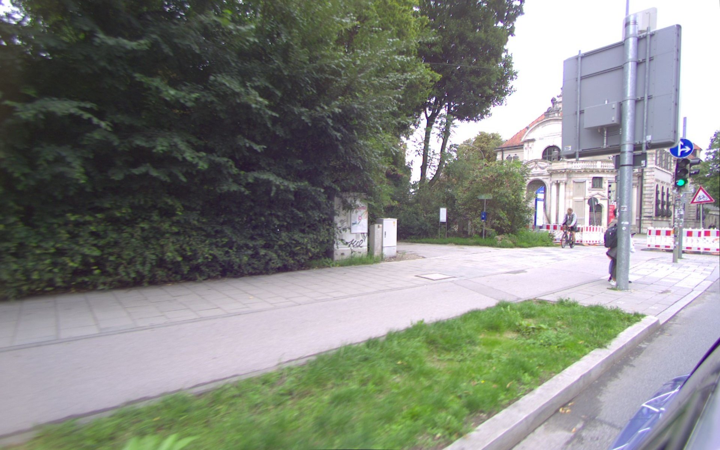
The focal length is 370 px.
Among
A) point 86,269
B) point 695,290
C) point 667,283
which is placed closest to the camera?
point 86,269

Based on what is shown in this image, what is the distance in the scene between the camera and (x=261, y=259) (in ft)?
25.9

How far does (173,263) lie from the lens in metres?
6.87

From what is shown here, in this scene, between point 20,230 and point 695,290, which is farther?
point 695,290

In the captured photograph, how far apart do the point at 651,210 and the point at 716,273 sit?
142 ft

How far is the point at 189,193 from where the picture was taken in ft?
23.4

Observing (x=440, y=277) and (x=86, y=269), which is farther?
(x=440, y=277)

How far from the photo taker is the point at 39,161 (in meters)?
5.71

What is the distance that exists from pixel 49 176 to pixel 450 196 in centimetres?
1903

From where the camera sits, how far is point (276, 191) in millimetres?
7932

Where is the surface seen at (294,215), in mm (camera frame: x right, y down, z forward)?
(-1422, -121, 8728)

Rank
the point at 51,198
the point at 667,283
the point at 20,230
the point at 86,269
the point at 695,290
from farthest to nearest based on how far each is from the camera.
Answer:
the point at 667,283
the point at 695,290
the point at 86,269
the point at 51,198
the point at 20,230

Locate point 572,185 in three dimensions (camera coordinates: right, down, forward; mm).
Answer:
(25494, -4034, 43722)

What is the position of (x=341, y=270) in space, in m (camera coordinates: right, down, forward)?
(-0.33, 1.11, 8.61)

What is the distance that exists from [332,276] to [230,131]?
3556mm

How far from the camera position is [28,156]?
18.4 ft

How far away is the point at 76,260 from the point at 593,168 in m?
48.8

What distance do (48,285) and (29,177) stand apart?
6.05 ft

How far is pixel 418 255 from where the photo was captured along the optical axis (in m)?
12.4

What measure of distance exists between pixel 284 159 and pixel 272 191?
118 centimetres

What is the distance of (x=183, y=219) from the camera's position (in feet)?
22.3

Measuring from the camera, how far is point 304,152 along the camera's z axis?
30.0 ft

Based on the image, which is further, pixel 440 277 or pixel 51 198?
pixel 440 277
